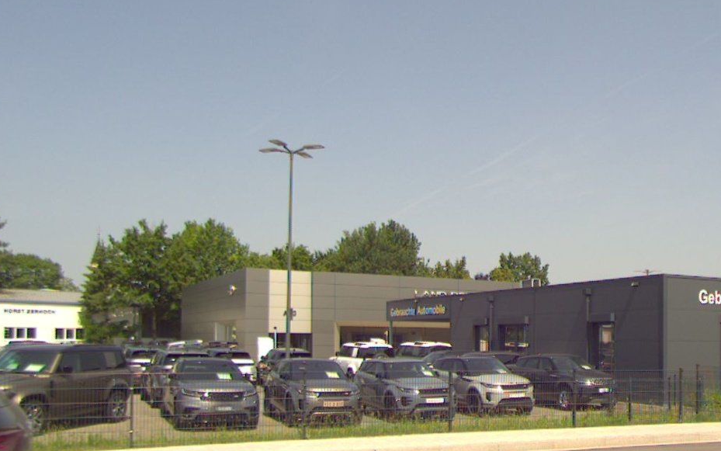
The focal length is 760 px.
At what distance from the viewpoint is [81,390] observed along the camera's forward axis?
374cm

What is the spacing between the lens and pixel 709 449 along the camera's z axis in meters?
10.3

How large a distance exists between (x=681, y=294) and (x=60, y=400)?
23680mm

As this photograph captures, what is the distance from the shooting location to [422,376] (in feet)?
67.4

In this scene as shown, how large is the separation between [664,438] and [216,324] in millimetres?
50010

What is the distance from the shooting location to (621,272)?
25217 mm

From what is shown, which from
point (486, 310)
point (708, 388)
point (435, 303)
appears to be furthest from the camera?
point (435, 303)

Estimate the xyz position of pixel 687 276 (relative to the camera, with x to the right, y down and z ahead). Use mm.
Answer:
(10856, 1547, 24169)

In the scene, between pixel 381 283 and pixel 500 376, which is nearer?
pixel 500 376

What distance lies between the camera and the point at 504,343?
33.5 metres

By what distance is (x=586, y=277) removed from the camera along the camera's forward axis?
1061 inches

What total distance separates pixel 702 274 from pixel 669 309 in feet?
6.33

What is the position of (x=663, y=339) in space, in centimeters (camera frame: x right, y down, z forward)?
(986, 350, 2361)

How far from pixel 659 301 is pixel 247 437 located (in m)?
22.3

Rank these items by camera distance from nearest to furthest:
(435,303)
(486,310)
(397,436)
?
(397,436) < (486,310) < (435,303)

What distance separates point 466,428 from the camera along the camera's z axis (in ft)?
41.1

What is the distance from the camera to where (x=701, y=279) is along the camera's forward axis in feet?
79.9

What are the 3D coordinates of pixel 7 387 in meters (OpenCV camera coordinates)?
(-1.59, 0.72, 3.72)

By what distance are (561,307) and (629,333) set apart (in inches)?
152

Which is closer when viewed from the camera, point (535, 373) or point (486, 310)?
point (535, 373)

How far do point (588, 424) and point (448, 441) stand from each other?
3.27 m

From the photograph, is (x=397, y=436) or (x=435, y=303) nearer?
(x=397, y=436)

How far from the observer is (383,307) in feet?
144
